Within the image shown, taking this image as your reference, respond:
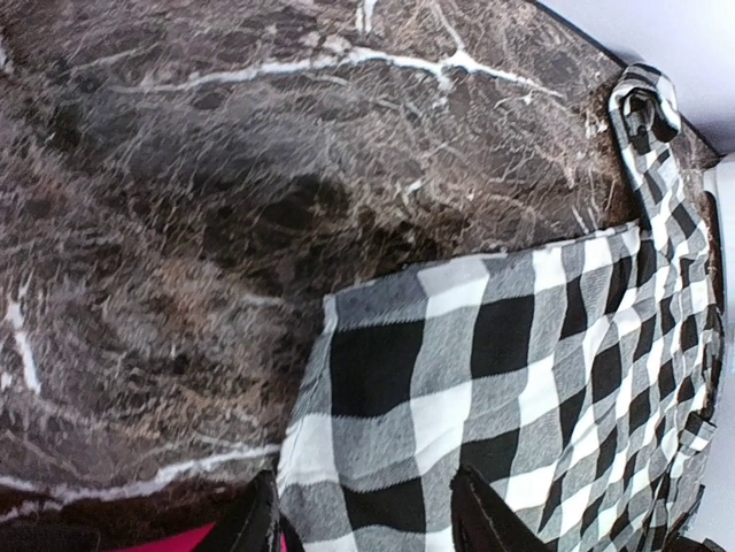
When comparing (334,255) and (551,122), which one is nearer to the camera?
(334,255)

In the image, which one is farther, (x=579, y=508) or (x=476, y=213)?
(x=579, y=508)

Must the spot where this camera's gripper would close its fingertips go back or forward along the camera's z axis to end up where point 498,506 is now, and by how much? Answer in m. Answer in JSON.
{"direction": "back", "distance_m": 0.024}

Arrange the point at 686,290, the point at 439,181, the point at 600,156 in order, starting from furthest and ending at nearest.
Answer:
1. the point at 686,290
2. the point at 600,156
3. the point at 439,181

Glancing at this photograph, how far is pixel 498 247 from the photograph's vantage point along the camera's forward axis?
22.3cm

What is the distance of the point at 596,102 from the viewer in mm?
276

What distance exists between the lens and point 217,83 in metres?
0.153

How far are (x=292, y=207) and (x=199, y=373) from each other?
0.082 meters

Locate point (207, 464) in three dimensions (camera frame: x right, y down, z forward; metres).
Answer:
(-0.068, 0.084, 0.155)

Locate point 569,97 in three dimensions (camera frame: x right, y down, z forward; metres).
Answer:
(0.166, -0.141, 0.257)

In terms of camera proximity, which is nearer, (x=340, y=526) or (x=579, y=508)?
(x=340, y=526)

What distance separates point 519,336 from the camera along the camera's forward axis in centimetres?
19.8

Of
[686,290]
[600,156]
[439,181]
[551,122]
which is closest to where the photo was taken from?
[439,181]

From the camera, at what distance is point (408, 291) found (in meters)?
0.161

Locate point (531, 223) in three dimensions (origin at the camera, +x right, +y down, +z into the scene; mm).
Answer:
(111, -34, 235)

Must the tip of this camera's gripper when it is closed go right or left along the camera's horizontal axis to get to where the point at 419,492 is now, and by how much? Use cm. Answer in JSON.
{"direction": "right", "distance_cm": 2.7}

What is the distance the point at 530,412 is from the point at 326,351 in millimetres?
139

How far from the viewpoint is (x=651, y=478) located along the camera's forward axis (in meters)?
0.347

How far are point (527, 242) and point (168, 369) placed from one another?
214 millimetres

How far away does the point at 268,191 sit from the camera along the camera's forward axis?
0.542 feet

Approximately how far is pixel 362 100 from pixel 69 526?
245mm

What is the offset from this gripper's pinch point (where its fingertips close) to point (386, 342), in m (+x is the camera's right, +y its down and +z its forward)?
(0.009, -0.028, 0.062)

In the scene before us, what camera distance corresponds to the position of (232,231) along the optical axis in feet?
0.523

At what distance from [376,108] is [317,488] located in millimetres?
186

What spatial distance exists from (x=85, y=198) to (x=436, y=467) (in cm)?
20.2

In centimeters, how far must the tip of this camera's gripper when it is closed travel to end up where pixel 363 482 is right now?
7.8

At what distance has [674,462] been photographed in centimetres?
37.7
